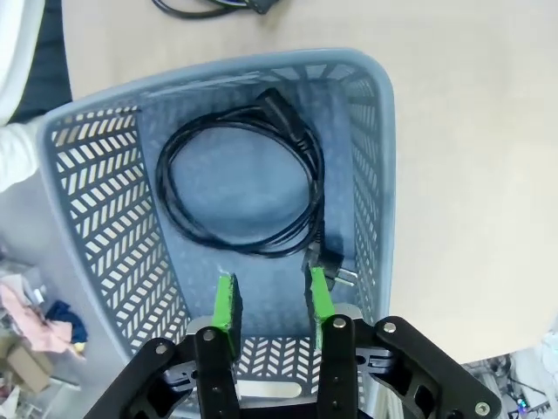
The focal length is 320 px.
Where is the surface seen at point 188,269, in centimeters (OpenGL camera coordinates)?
(-10.4, -6.2, -34.3)

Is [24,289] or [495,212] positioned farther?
[24,289]

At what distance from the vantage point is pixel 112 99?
15.8 centimetres

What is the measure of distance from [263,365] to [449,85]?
1.119 feet

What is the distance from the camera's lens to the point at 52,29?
257 mm

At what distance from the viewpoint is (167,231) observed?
326mm

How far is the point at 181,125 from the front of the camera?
0.913 ft

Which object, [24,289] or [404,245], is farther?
[24,289]

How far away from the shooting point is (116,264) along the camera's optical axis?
0.809 feet

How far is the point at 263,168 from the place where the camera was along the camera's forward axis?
28.7cm

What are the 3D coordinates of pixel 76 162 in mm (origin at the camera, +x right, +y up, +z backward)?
(-155, 39, -203)

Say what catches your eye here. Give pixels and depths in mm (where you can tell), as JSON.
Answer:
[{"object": "basket floor", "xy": [336, 166], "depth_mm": 279}, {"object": "coiled black cable", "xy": [228, 243]}]

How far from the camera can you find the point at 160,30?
0.24 m

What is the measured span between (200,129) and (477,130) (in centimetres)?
25.7

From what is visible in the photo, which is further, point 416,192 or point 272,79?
point 416,192

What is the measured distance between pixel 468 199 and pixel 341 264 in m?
0.14

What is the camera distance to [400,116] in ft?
0.83

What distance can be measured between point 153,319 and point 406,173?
0.29 meters
